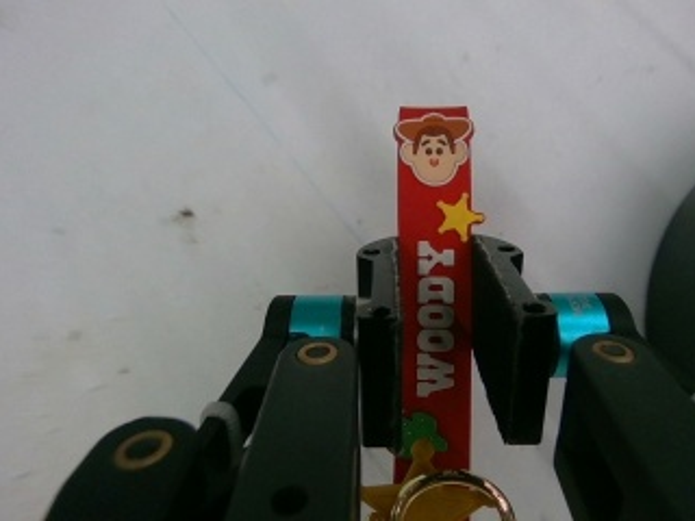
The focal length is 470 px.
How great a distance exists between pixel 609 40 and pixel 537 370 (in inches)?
5.57

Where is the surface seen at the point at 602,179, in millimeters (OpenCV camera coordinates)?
(80, -26, 142)

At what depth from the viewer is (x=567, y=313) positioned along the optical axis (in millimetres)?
75

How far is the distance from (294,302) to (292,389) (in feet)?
0.08

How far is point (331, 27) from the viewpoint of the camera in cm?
17.4

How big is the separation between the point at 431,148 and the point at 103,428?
0.407 ft

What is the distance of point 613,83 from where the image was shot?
0.15 metres

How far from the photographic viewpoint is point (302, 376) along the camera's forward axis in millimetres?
64

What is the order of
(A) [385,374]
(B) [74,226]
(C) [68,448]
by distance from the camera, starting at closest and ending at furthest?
1. (A) [385,374]
2. (C) [68,448]
3. (B) [74,226]

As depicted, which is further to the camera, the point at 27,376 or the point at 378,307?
the point at 27,376

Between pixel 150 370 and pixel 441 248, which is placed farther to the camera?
pixel 150 370

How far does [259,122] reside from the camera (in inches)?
6.55

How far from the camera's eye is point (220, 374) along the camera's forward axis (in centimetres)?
14.2

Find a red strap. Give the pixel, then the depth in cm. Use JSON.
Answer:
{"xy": [435, 272], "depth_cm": 9.2}

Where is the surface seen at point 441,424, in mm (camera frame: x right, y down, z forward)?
(18, 30, 86)

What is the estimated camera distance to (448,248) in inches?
3.61

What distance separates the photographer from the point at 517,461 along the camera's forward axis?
0.399 ft

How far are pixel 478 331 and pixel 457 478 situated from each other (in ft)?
0.08
